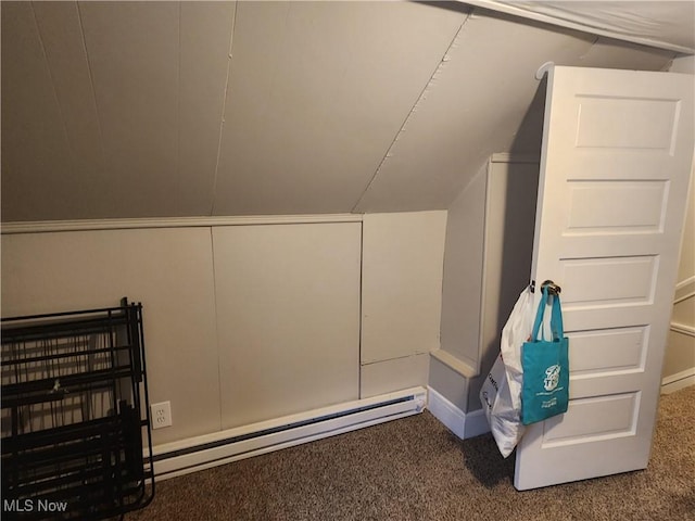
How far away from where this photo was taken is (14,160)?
1.30 meters

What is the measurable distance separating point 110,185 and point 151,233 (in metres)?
0.28

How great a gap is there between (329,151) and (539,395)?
1.21 meters

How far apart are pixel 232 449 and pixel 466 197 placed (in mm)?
1642

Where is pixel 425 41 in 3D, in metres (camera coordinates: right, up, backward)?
(0.24, 0.68, -1.31)

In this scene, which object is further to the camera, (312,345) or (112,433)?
(312,345)

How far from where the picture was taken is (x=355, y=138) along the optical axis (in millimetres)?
1606

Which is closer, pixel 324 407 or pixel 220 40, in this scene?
pixel 220 40

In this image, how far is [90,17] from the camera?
3.39ft

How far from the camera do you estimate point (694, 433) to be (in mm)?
2152

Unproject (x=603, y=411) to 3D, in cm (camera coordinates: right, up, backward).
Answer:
(108, -64, -177)

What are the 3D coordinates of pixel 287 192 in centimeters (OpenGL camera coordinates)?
(-26, 29, -178)

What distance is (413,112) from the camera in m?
1.56

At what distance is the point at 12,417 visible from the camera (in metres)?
1.48

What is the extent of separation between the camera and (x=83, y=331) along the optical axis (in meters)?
1.67

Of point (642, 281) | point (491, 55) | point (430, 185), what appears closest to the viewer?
point (491, 55)

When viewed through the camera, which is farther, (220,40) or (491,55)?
(491,55)

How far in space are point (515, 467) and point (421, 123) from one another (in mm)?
1501

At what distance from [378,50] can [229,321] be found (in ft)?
4.19

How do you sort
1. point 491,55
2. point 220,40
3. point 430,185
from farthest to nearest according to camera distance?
point 430,185, point 491,55, point 220,40

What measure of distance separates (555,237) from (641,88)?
2.03ft

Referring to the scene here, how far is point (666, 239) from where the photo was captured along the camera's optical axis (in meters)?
1.66

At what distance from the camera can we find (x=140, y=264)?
1722 mm
